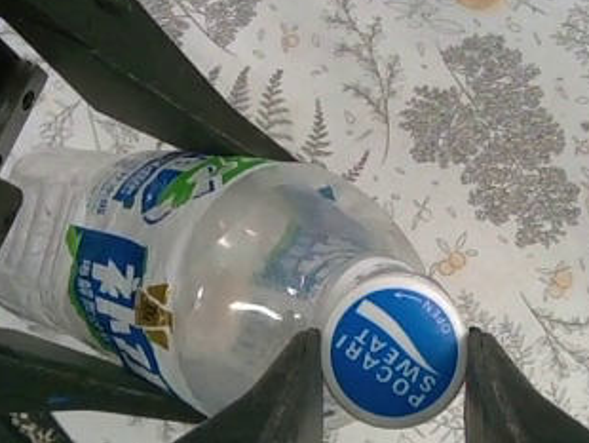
Along the viewing direction, how far away is the spot at (451, 289)?
Answer:
41.4 cm
Is the spot at (409, 221) or is the spot at (278, 267) the farther one from the camera?
Answer:
The spot at (409, 221)
Camera distance of the spot at (306, 124)?
Answer:
44.5 cm
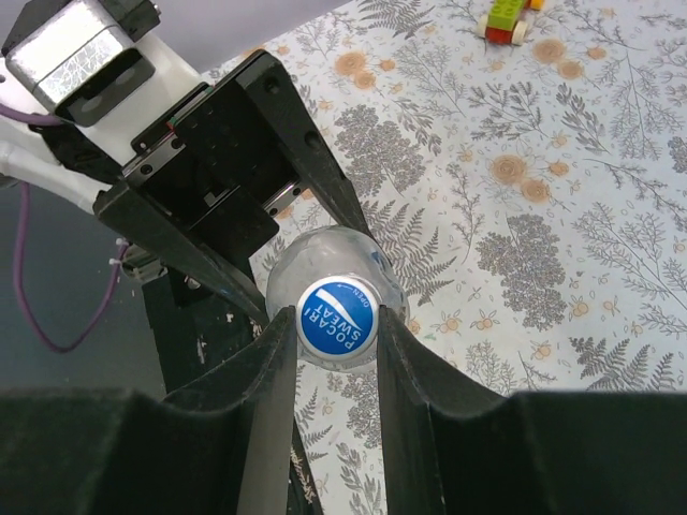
Along the viewing direction, how far away is the spot at (342, 58)?
Answer:
61.7 cm
Is the spot at (656, 339) or is the spot at (419, 35) the farther one from the camera?
Answer:
The spot at (419, 35)
Camera distance of the spot at (625, 177)?
Answer:
46.4 cm
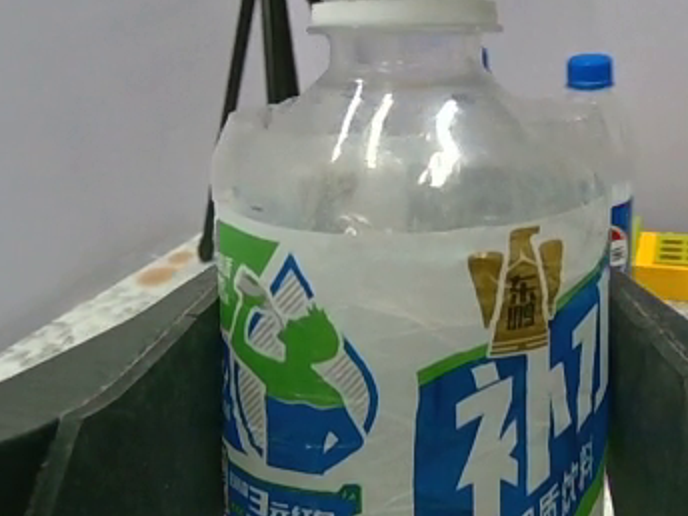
Along the viewing direction, how far away is the spot at (477, 143)?
Answer:
10.6 cm
Is the spot at (141, 59) or is the spot at (577, 207) the farther one from the camera?
Answer:
The spot at (141, 59)
Camera distance of the spot at (481, 109)?
Answer:
11.0 cm
